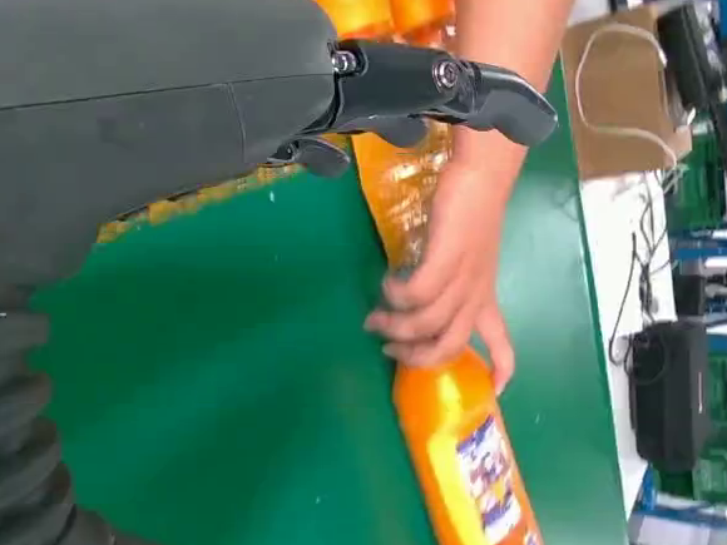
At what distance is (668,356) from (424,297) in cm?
76.4

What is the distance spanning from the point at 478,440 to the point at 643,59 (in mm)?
548

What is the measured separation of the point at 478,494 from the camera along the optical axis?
407mm

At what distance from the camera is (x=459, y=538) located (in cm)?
41.2

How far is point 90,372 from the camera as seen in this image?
0.264 meters

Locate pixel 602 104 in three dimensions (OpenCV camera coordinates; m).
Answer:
(0.322, -0.227, 0.698)

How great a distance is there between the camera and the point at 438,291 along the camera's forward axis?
0.355m

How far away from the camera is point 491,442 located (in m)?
0.417

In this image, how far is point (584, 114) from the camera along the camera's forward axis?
2.340 feet

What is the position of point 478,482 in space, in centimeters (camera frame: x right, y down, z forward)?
(9.0, 16.4, 40.7)

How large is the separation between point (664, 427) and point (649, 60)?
638 millimetres

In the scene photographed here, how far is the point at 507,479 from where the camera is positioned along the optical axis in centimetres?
43.0

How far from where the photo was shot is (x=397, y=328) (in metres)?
0.369

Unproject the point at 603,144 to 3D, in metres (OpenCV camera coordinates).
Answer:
(0.330, -0.176, 0.712)

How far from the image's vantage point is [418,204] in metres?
0.444
